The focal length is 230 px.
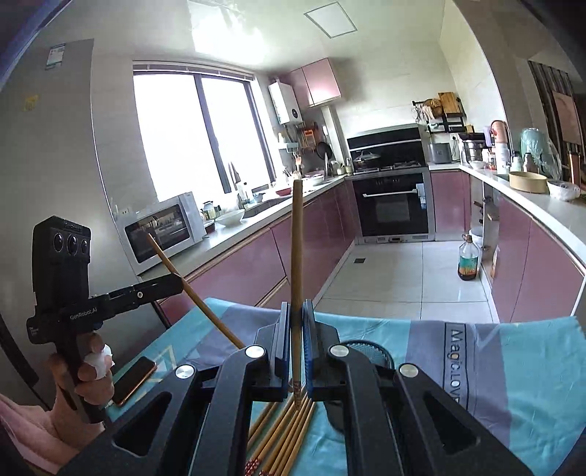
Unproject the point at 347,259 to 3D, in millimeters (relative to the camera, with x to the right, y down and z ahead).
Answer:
(549, 56, 2268)

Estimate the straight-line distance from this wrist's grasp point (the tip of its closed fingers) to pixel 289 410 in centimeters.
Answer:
22.4

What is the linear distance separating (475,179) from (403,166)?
0.823 metres

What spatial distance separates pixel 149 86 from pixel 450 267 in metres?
2.795

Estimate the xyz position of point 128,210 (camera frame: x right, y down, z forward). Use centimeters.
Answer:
(-94.0, -24.5, 99.9)

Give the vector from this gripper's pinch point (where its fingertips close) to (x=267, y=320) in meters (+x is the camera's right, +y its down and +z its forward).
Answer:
(-0.058, 0.106, 0.337)

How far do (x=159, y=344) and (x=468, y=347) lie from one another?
0.652 meters

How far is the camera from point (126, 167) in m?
0.956

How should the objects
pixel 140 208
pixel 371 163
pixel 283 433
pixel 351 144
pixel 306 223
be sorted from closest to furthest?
pixel 283 433 < pixel 140 208 < pixel 306 223 < pixel 371 163 < pixel 351 144

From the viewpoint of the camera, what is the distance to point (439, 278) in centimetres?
148.5

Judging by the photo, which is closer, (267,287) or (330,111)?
(267,287)

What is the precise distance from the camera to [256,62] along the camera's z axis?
1.692 m

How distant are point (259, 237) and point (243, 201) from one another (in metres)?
0.657

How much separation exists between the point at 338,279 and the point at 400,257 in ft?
2.121

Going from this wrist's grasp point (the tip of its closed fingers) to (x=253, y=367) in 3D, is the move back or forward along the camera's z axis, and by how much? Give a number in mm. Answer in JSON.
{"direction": "back", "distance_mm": 60}

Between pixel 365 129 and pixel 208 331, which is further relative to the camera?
pixel 365 129

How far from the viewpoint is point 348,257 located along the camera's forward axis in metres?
2.300

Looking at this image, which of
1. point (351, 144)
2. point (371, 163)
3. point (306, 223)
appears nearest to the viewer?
point (306, 223)

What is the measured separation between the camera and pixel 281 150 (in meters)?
2.246

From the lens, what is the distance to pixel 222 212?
1.585 meters

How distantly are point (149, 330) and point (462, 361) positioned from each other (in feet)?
2.509

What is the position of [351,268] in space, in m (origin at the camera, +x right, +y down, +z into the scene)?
(0.531, 0.141, 2.059)

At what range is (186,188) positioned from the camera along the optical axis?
1.477 m

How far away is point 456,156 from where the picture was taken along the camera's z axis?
5.800 ft

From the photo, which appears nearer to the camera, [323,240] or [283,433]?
[283,433]

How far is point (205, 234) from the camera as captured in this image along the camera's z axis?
3.579 feet

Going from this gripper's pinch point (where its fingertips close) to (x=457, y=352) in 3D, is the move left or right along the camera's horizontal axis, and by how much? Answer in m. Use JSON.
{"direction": "right", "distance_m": 0.242}
